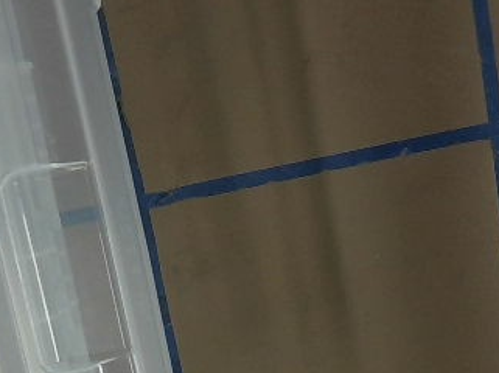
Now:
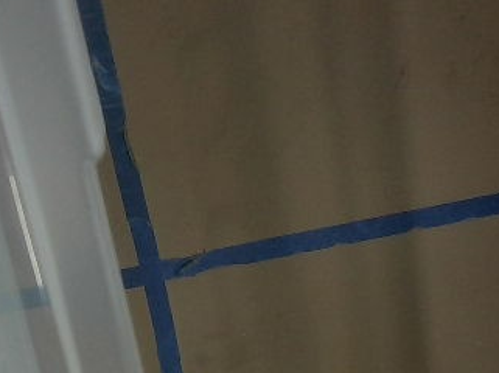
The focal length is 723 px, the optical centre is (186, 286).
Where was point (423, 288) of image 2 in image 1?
[333, 215]
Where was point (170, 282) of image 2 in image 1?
[152, 210]
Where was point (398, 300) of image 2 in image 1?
[316, 224]
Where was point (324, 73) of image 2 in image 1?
[254, 62]
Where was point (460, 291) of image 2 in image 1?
[361, 217]
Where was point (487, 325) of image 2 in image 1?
[382, 243]
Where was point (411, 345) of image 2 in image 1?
[328, 259]
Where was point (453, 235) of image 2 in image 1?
[351, 175]
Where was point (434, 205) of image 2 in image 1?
[336, 154]
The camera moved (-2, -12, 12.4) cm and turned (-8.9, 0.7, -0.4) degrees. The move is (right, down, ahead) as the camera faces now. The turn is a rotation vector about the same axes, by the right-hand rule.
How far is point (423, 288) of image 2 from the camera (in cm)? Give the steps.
Match in image 1: (333, 215)
Lens distortion: small
Corrected for the turn = (333, 215) rotated by (8.9, -0.7, 0.4) degrees = (329, 100)
Shift in y = 100 - 288 = -188 px
Pixels from centre = 100 - 286 = -186 px
Depth = (focal length * move down - pixels from centre * move ahead) / shift = (723 * (-12) - (-186) * 12.4) / (-188) = (-8676 - (-2306.4)) / (-188) = -6369.6 / (-188) = 33.9 cm
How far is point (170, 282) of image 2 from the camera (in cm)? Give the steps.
Match in image 1: (152, 210)
Lens distortion: small
Corrected for the turn = (152, 210) rotated by (8.9, -0.7, 0.4) degrees = (143, 93)
Shift in y = 93 - 282 = -189 px
Pixels from centre = 93 - 286 = -193 px
Depth = (focal length * move down - pixels from centre * move ahead) / shift = (723 * (-12) - (-193) * 12.4) / (-189) = (-8676 - (-2393.2)) / (-189) = -6282.8 / (-189) = 33.2 cm
